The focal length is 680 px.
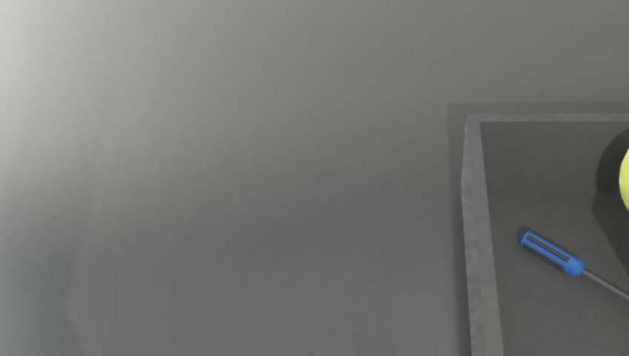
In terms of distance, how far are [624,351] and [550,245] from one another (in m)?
0.087

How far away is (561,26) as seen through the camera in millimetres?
732

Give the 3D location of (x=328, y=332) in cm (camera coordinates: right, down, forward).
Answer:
(1.0, 10.8, 47.2)

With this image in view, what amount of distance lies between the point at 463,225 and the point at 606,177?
0.119 meters

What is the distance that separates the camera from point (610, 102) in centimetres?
62.9

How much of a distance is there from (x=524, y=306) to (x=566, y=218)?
94mm

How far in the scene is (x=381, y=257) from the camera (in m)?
0.518

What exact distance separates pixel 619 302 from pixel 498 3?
427 mm

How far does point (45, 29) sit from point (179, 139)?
0.310 metres

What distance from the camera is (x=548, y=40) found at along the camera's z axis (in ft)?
2.344

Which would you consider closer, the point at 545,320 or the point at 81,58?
the point at 545,320

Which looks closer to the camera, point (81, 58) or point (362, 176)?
point (362, 176)

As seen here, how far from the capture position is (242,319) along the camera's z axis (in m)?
0.488

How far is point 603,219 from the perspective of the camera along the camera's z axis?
520 mm

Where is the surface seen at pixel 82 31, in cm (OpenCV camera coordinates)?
(-28.2, -17.8, 82.1)

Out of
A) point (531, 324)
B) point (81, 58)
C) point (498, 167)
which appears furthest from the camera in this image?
point (81, 58)

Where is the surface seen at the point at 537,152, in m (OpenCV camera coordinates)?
(0.172, -0.020, 0.521)

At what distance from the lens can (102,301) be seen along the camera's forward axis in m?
0.511

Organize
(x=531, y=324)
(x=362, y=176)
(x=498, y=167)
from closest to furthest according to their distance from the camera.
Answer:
(x=531, y=324), (x=498, y=167), (x=362, y=176)

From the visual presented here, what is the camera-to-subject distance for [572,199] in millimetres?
539

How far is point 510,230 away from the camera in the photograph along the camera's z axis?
0.521m

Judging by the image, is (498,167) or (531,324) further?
(498,167)

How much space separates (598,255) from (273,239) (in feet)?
0.805
